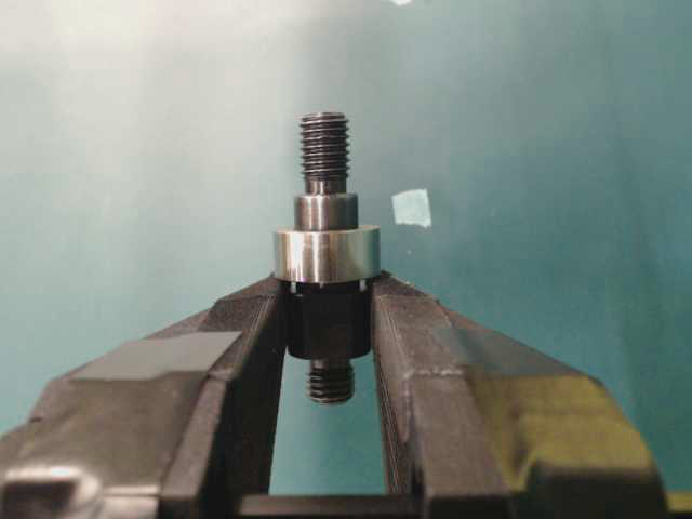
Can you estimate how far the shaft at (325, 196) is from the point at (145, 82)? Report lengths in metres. 0.110 m or so.
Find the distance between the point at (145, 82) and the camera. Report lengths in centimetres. It's about 22.7 cm away.
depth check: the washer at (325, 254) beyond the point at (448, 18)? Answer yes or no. no
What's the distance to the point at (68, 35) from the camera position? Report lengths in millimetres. I'd estimate 236 mm.
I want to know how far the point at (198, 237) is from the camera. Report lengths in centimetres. Roughly 20.8 cm from the viewpoint.
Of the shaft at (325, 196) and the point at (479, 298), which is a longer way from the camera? That's the point at (479, 298).
